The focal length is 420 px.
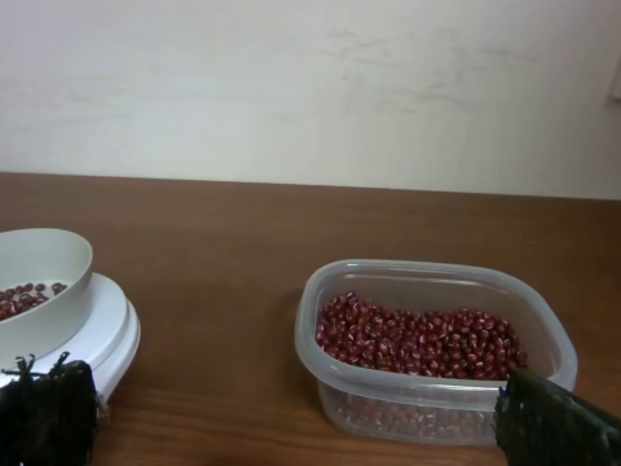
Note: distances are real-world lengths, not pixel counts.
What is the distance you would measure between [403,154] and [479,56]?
155 millimetres

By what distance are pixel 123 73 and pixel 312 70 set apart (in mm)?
264

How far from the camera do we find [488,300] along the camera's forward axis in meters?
0.309

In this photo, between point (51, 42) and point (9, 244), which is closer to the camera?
point (9, 244)

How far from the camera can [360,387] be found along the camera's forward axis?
22.6 centimetres

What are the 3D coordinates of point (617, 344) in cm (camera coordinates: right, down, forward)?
(25.6, 9.3, 35.2)

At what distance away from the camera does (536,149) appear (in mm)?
583

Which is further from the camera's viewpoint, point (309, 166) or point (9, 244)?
point (309, 166)

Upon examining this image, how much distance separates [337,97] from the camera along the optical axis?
1.876 feet

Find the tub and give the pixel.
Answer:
(412,414)

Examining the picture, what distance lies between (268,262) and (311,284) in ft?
0.549

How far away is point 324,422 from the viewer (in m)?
0.282

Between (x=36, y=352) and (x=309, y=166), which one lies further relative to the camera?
(x=309, y=166)

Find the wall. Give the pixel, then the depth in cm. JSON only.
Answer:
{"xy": [280, 89], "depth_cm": 57.3}

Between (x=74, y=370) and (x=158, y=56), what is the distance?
570mm

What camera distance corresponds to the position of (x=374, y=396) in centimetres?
22.3

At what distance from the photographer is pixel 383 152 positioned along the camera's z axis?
0.602m

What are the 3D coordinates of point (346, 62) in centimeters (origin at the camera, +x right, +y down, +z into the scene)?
(4.6, -22.3, 54.9)

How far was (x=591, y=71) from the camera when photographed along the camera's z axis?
1.742ft
